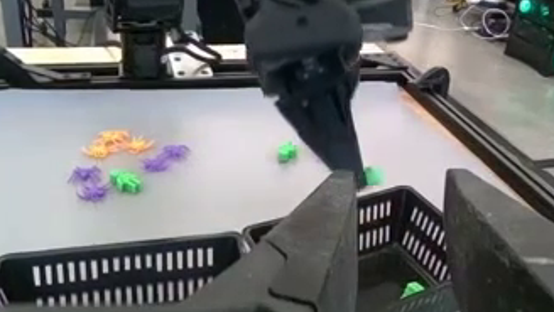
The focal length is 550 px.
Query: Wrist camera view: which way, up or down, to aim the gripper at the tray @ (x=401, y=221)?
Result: Head down to aim at the tray @ (x=401, y=221).
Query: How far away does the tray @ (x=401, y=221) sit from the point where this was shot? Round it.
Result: I'd estimate 18 inches.
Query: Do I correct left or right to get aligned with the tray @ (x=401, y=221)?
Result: right
